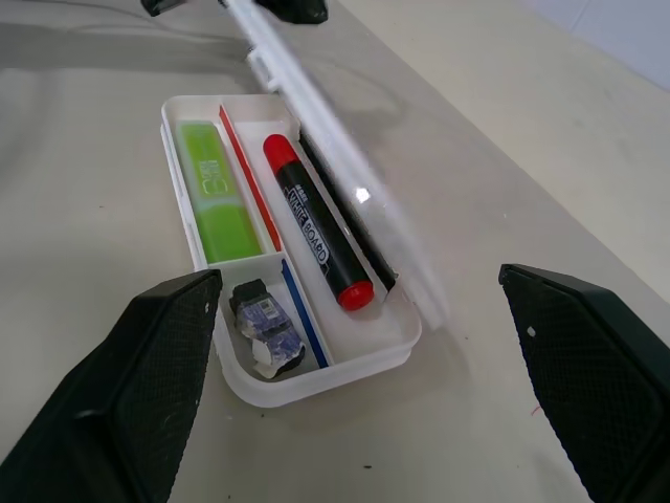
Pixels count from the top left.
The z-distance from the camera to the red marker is 7 inches.
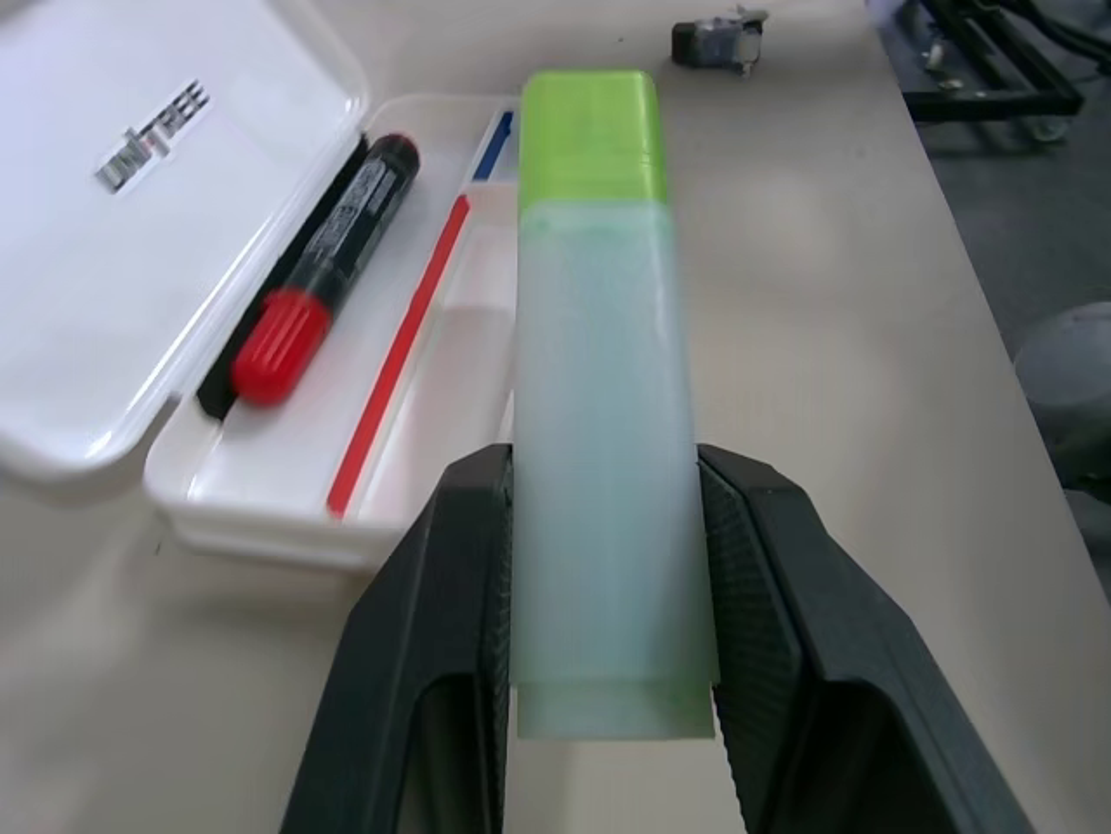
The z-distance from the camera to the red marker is 8 inches.
